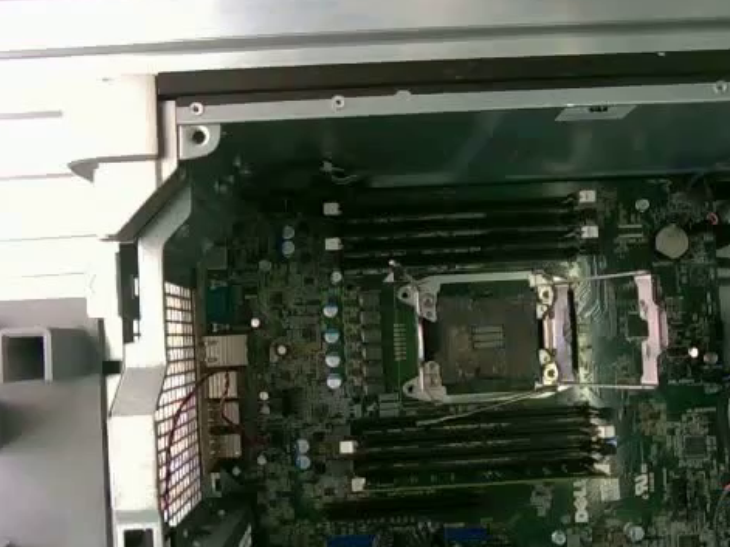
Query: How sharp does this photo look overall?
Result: It looks somewhat soft and grainy, with fine details blurred.
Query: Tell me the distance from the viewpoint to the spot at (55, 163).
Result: Roughly 0.388 meters from the viewpoint.
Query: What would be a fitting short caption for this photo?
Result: Inside an open desktop computer
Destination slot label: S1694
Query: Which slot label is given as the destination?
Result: The destination slot label is S1694.
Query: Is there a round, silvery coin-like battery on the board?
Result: Yes, there is.
